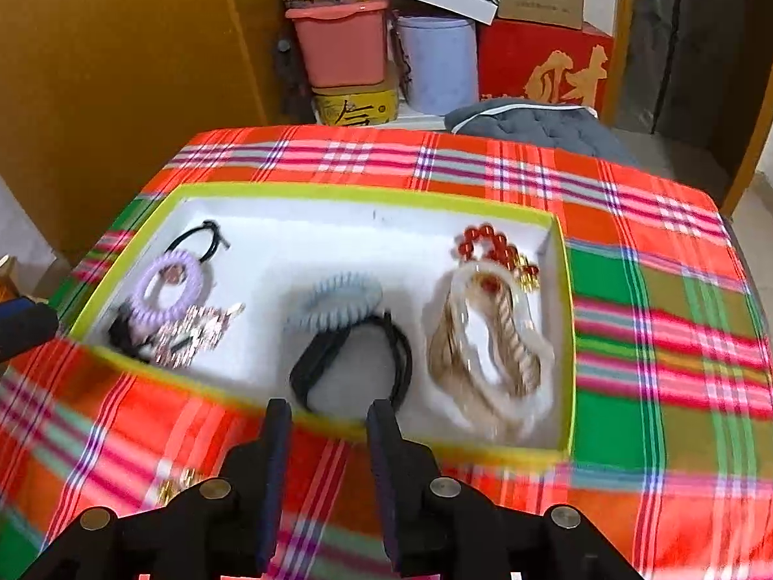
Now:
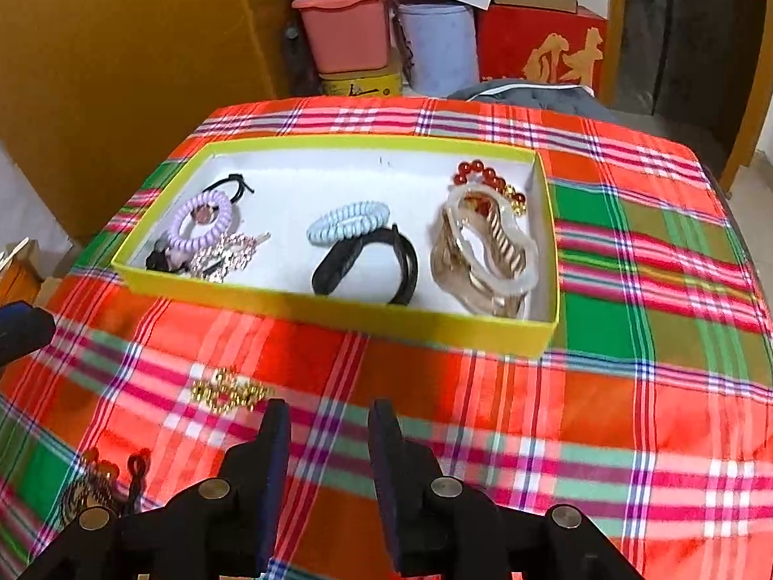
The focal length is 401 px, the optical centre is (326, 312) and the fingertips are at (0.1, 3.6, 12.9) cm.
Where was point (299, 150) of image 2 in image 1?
[282, 200]
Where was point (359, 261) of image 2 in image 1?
[345, 349]
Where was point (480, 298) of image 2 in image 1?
[484, 413]
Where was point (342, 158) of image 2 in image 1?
[330, 210]
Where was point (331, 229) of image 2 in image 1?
[313, 316]
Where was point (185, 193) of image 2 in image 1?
[152, 246]
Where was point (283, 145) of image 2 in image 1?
[263, 193]
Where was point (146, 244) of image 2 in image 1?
[109, 309]
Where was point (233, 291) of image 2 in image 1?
[201, 381]
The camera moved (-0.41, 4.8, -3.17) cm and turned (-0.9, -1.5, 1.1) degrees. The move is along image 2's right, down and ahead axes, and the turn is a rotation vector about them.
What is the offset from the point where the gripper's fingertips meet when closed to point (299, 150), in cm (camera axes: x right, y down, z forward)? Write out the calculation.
Same point in image 1: (282, 200)
Lens distortion: too large to triangulate
Depth ~ 30.8 cm
Right of the camera ~ -2.2 cm
Down from the camera ~ -13.2 cm
Offset = (right, down, depth) - fingertips = (-2.2, -13.2, 30.8) - (0.1, 3.6, 12.9) = (-2.3, -16.8, 17.9) cm
Is that point where the fingertips would close? no
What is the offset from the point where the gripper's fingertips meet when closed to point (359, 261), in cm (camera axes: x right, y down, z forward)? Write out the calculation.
Same point in image 1: (345, 349)
Lens distortion: small
Corrected for the turn = (345, 349) rotated by (0.9, 1.5, -1.1) degrees = (356, 342)
Parallax in y = 342 - 261 = 81 px
Pixels from centre = 342 - 312 = 30 px
Depth = (focal length * move down - pixels from centre * move ahead) / parallax = (401 * 4.8 - 30 * (-3.17)) / 81 = (1924.8 - (-95.1)) / 81 = 2019.9 / 81 = 24.9 cm
Right of the camera = (x - centre x) * depth / focal length = (359 - 326) * 24.9 / 401 = 2.0 cm
Down from the camera = (y - centre y) * depth / focal length = (261 - 312) * 24.9 / 401 = -3.2 cm
Offset = (right, down, depth) - fingertips = (2.0, -3.2, 24.9) - (0.1, 3.6, 12.9) = (1.9, -6.8, 12.0) cm
Is that point where the fingertips would close? no
